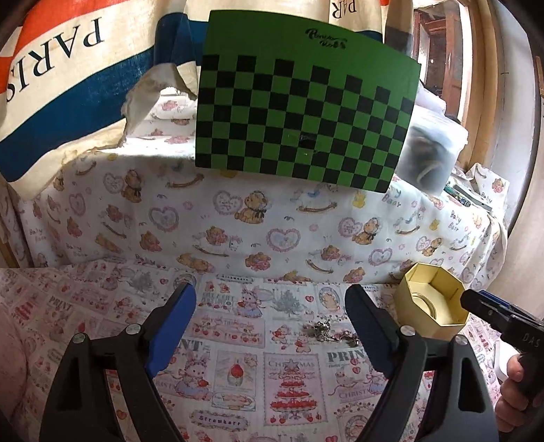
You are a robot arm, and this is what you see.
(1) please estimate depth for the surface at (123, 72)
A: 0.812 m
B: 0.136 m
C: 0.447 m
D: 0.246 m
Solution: B: 0.136 m
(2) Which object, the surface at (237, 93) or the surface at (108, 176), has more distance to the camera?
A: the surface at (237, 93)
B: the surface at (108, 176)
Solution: B: the surface at (108, 176)
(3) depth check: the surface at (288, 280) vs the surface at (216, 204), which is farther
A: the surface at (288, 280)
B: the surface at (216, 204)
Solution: A: the surface at (288, 280)
